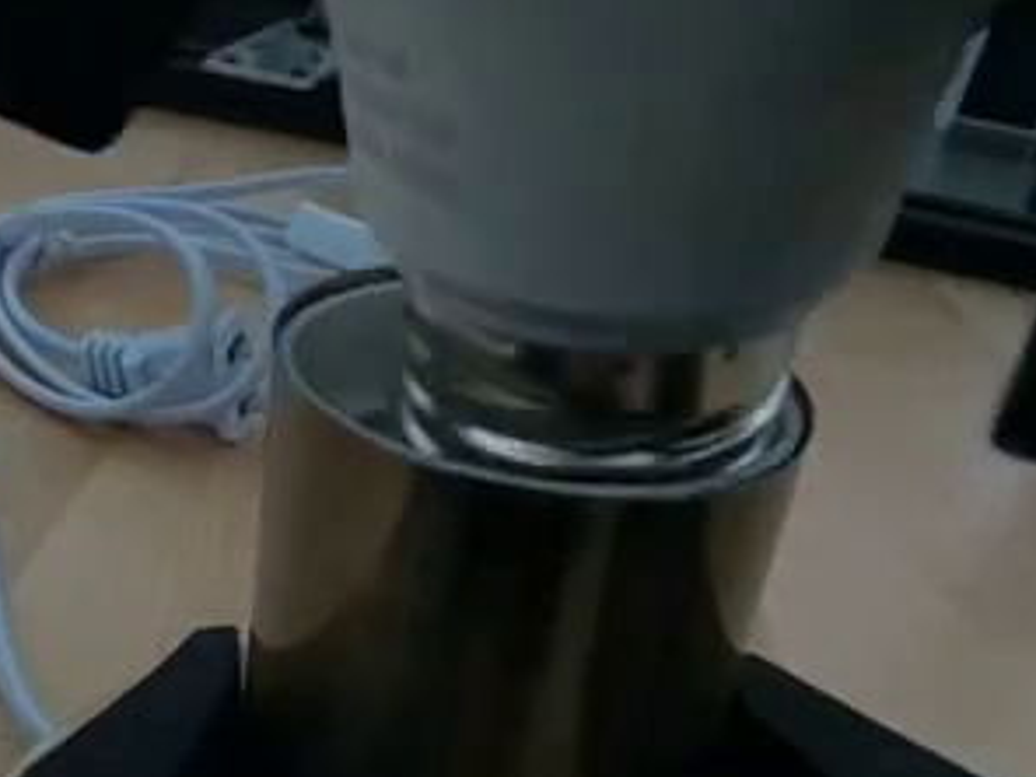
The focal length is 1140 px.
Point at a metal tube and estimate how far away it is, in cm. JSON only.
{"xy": [505, 600], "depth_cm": 7.4}
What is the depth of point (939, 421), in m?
0.33
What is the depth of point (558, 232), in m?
0.07
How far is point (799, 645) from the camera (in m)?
0.21
